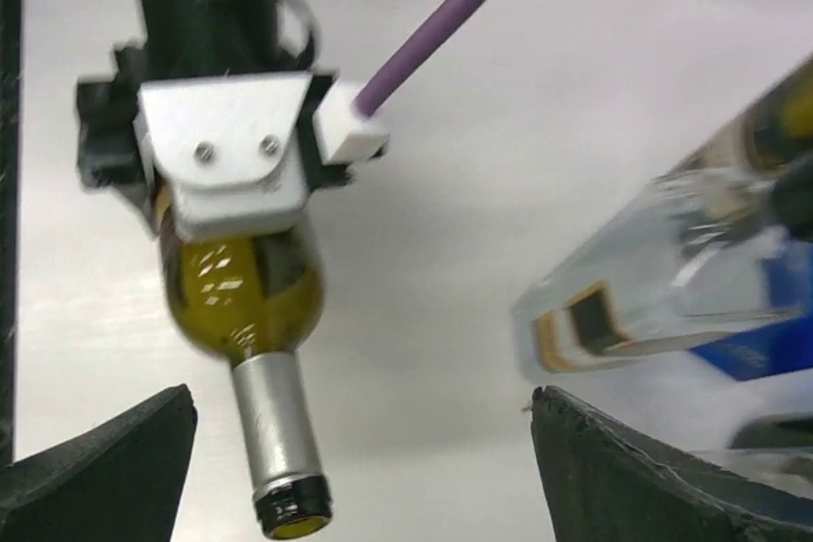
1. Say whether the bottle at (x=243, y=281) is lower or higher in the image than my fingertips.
higher
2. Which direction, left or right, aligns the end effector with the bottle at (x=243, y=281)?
left
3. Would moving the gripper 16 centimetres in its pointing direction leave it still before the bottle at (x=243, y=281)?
no
